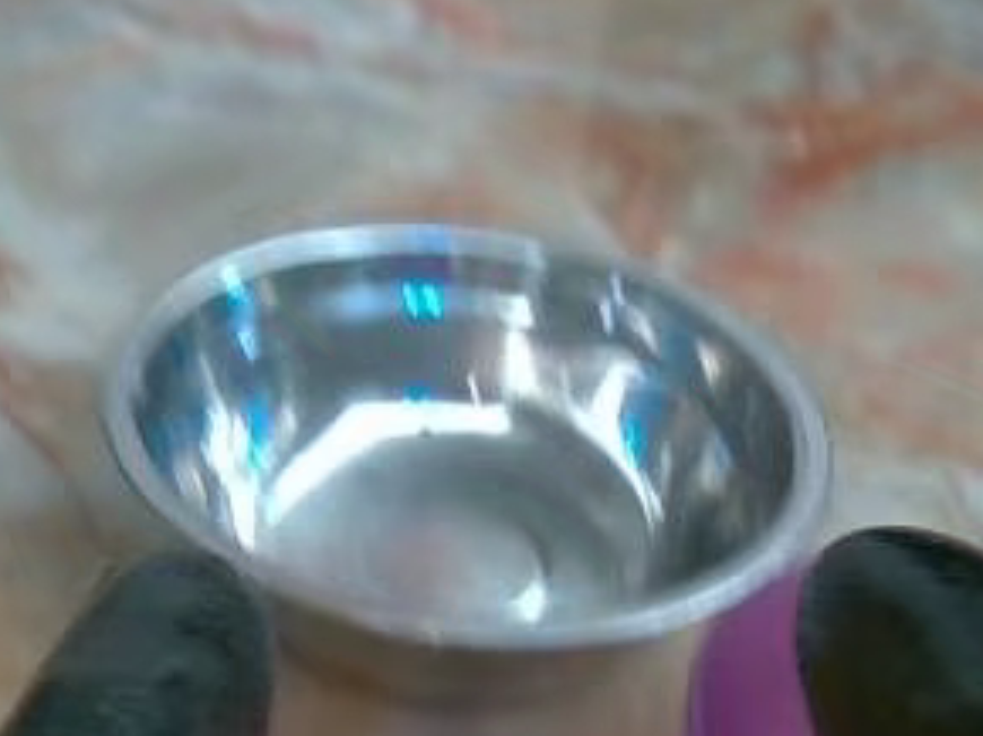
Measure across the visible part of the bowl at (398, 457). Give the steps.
True size ≈ 14.1 cm
Endpoints: (116, 457), (828, 457)
Size in the image = 828 - 116 = 712 px
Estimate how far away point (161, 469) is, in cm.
26.7
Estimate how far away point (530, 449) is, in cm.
32.2
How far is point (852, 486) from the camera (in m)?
0.352
